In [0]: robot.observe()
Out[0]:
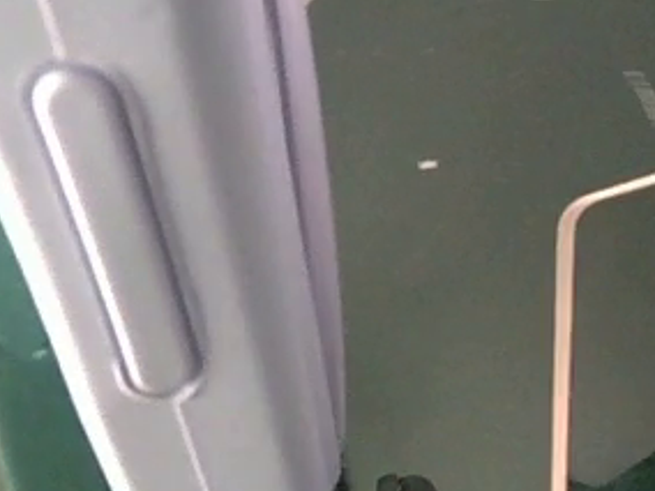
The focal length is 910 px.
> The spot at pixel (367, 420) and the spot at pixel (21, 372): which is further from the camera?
The spot at pixel (367, 420)
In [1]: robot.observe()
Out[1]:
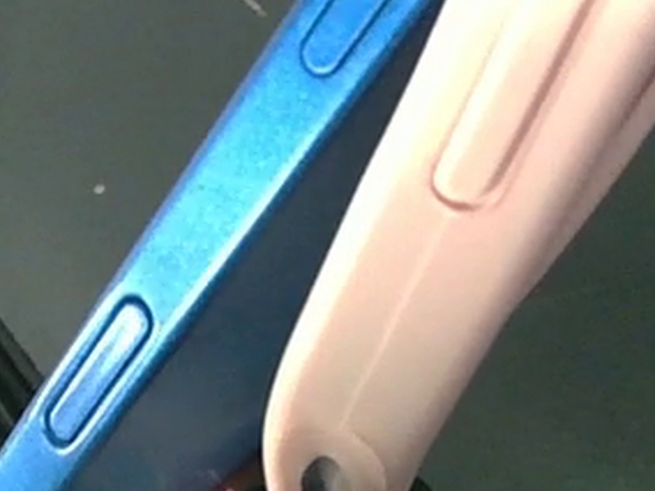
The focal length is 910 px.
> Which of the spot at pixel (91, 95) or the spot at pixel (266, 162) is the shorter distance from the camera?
The spot at pixel (266, 162)
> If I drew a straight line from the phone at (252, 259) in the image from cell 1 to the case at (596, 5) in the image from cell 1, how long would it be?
1.2 inches
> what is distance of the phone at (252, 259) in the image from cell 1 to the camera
2.6 inches
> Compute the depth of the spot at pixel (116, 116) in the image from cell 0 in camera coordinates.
1.9 inches
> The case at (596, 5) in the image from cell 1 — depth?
1.9 inches
